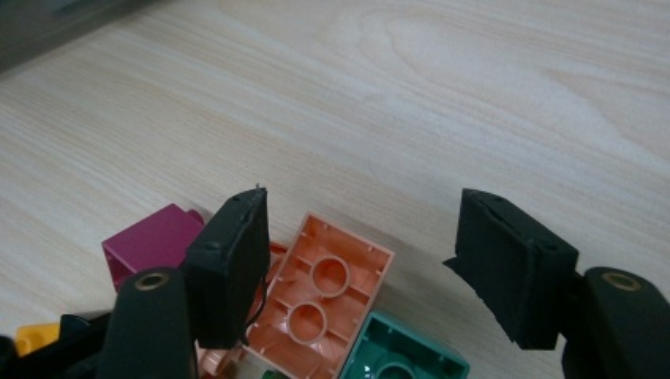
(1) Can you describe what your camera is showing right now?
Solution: I see my two black gripper fingers above a pale wood-grain surface, with salmon, magenta, teal and yellow plastic pieces near the bottom.
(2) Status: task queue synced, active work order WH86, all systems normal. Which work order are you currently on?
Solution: My active work order is WH86.
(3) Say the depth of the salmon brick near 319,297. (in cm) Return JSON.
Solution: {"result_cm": 11.1}
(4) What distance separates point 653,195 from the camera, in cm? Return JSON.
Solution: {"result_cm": 12.1}
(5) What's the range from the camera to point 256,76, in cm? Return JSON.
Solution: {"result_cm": 16.0}
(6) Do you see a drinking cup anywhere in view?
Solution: No, there's no cup.
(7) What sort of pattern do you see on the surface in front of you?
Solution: Pale wood grain
